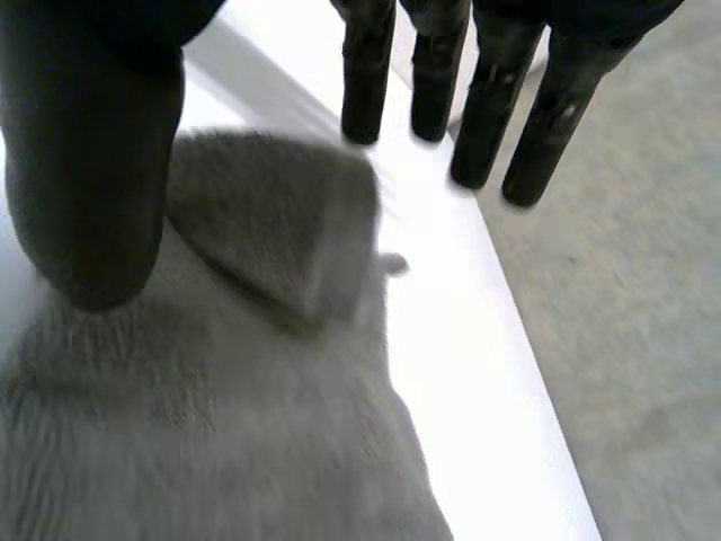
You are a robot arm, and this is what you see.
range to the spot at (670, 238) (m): 0.581
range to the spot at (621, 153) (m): 0.654
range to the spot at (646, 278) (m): 0.585
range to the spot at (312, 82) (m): 0.435
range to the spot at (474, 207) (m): 0.747
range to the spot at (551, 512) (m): 0.437
